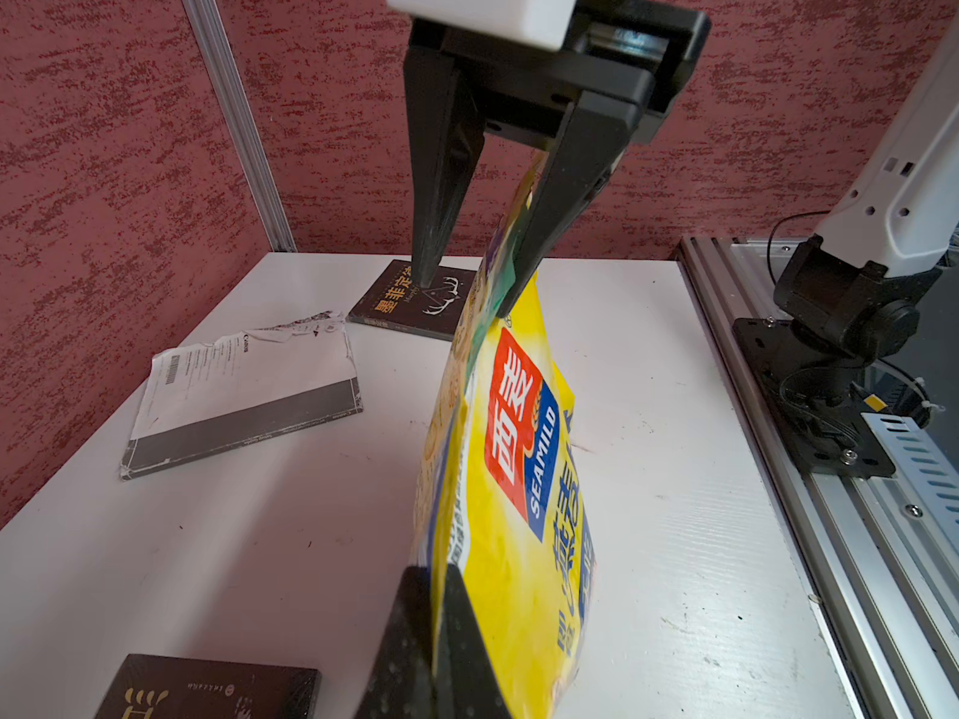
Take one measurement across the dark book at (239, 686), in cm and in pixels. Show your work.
Actual size ≈ 15.0 cm
Edge pixels: (110, 686), (317, 686)
Size in pixels = 317 − 110 = 207 px
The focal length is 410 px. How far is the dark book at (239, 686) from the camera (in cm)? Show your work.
Depth = focal length × actual size ÷ size in pixels = 410 × 15.0 ÷ 207 = 29.7 cm
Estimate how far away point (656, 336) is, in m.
0.51
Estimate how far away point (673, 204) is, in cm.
63.5
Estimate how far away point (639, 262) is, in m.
0.62
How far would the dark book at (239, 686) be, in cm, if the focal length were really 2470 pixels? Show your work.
Depth = focal length × actual size ÷ size in pixels = 2470 × 15.0 ÷ 207 = 179.0 cm
